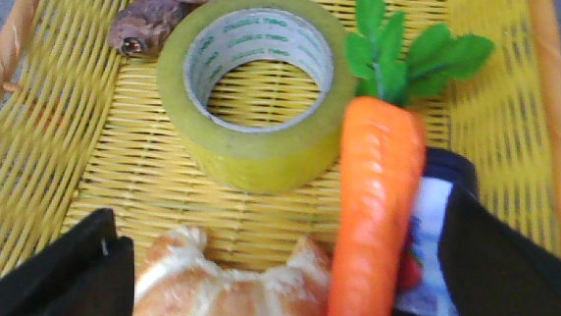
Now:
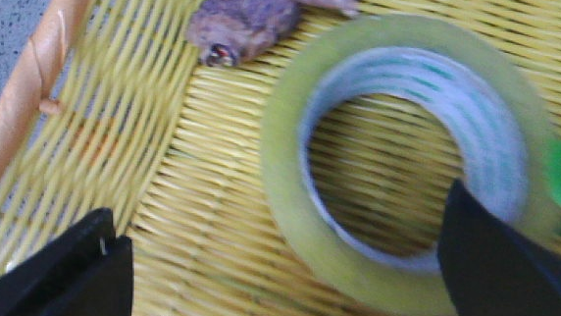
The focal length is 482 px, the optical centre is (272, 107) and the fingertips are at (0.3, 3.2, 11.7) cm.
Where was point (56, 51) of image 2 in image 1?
[12, 49]
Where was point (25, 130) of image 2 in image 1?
out of view
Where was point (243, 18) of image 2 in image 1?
[145, 17]
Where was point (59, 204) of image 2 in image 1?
[23, 155]
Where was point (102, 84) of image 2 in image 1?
[48, 75]
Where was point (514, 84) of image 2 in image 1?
[320, 16]
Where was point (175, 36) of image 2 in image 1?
[101, 45]
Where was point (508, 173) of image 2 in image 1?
[328, 69]
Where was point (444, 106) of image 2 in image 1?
[295, 52]
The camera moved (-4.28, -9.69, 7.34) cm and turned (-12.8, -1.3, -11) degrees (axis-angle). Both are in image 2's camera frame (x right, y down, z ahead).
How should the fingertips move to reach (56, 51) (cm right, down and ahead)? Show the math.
In image 1: (12, 49)
Lens distortion: small
Without the rotation = (12, 49) rotated by (12.8, 1.3, 11) degrees = (37, -115)
Disparity in y = -115 − 51 = -166 px
Pixels from centre = -115 − 107 = -222 px
Depth = (focal length × move down − pixels from centre × move ahead) ÷ disparity = (482 × (-9.69) − (-222) × 7.34) ÷ (-166) = (-4670.58 − (-1629.48)) ÷ (-166) = -3041.1 ÷ (-166) = 18.3 cm
Right of the camera = (x − centre x) × depth ÷ focal length = (56 − 272) × 18.3 ÷ 482 = -8.2 cm
Down from the camera = (y − centre y) × depth ÷ focal length = (51 − 107) × 18.3 ÷ 482 = -2.1 cm
From the fingertips = (right, down, depth) − fingertips = (-8.2, -2.1, 18.3) − (0.3, 3.2, 11.7) = (-8.5, -5.3, 6.6) cm
Is that point where the fingertips would close? no
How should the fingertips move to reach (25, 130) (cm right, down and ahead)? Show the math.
In image 1: out of view, so can't triangulate
Depth by eye ≈ 17.9 cm
Right of the camera = (x − centre x) × depth ÷ focal length = (25 − 272) × 17.9 ÷ 482 = -9.2 cm
Down from the camera = (y − centre y) × depth ÷ focal length = (130 − 107) × 17.9 ÷ 482 = 0.9 cm
From the fingertips = (right, down, depth) − fingertips = (-9.2, 0.9, 17.9) − (0.3, 3.2, 11.7) = (-9.5, -2.3, 6.2) cm
Is that point where the fingertips would close? no
